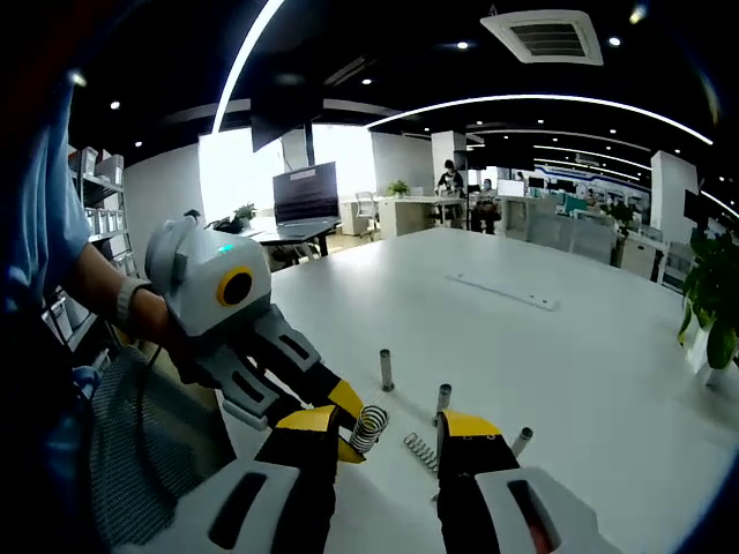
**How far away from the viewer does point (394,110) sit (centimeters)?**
Depth: 337.7 cm.

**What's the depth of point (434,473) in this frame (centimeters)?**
Approximately 18.2 cm.

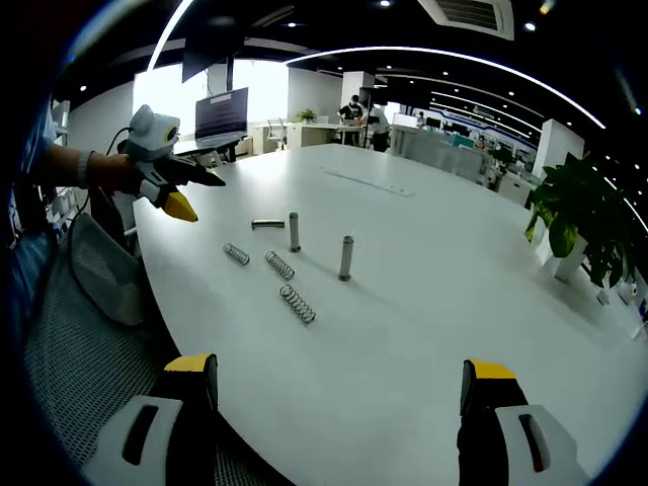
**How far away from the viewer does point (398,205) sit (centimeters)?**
Depth: 48.4 cm.

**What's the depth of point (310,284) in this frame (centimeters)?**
Approximately 26.3 cm.

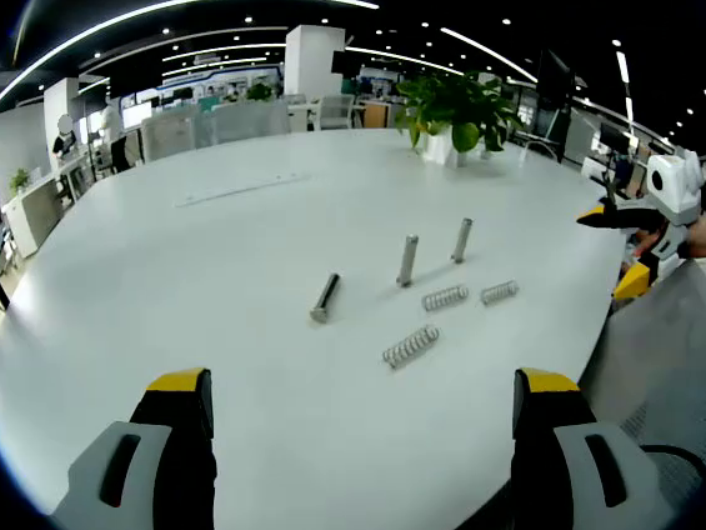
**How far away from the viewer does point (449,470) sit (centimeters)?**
Depth: 12.7 cm.

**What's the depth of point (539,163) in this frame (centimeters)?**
Approximately 108.9 cm.

